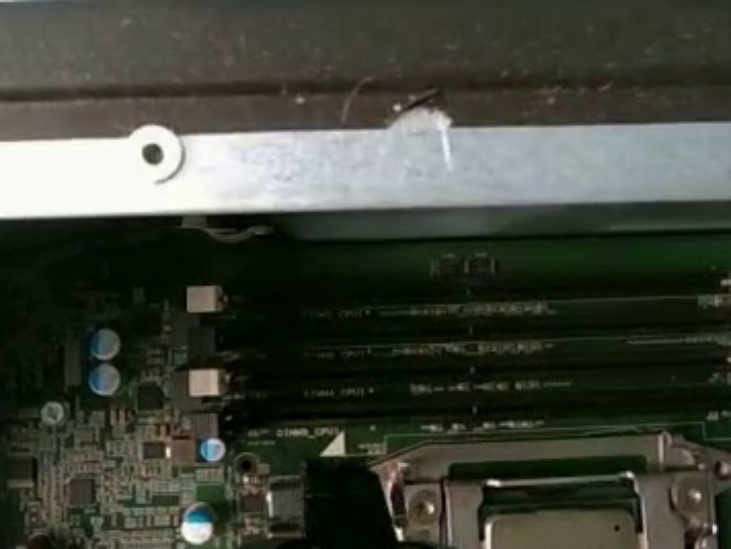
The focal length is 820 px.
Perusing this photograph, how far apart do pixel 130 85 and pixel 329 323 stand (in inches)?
6.11

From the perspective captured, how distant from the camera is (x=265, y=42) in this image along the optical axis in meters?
0.068

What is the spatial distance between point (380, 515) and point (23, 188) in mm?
89

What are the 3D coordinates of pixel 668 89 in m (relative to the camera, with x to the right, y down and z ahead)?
(0.027, -0.016, 0.073)

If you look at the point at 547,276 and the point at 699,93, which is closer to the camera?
the point at 699,93

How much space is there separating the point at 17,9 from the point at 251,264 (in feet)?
0.506

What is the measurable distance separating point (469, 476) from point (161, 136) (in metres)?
0.172

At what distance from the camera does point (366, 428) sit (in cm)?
22.0

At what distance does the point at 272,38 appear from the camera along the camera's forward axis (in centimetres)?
6.8

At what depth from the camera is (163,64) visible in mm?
68

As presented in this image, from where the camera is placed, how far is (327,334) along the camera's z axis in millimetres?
219

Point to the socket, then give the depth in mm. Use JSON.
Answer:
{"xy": [450, 490], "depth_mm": 215}

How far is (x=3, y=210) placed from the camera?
67 mm

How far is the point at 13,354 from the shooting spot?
0.212 m

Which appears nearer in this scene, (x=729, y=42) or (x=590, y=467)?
(x=729, y=42)

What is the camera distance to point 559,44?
7.1 centimetres

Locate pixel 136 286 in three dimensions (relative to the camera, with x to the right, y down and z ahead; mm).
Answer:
(-62, 3, 217)
